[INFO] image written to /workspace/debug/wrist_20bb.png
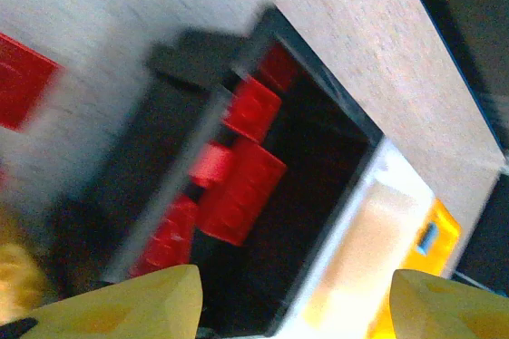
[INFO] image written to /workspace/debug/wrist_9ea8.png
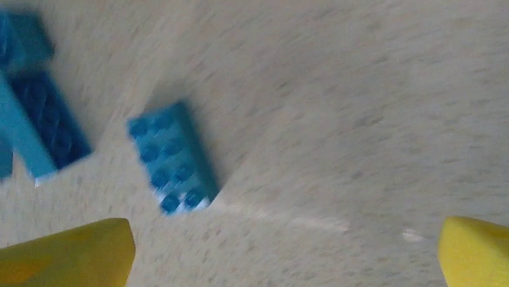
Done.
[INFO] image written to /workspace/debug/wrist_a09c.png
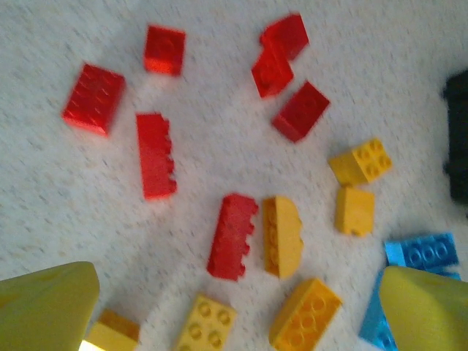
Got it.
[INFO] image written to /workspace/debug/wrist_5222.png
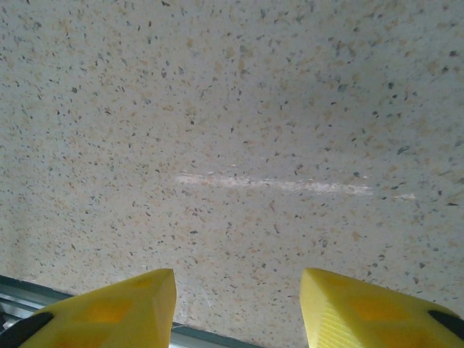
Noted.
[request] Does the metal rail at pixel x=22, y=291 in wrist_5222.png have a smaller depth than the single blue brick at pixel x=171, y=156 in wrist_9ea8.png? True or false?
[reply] False
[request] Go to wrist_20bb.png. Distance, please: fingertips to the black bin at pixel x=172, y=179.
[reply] 0.064m
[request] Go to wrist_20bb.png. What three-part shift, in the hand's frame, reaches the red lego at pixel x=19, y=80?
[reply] Left by 0.108m, up by 0.037m, forward by 0.065m
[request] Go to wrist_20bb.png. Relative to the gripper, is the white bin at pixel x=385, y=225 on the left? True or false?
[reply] False
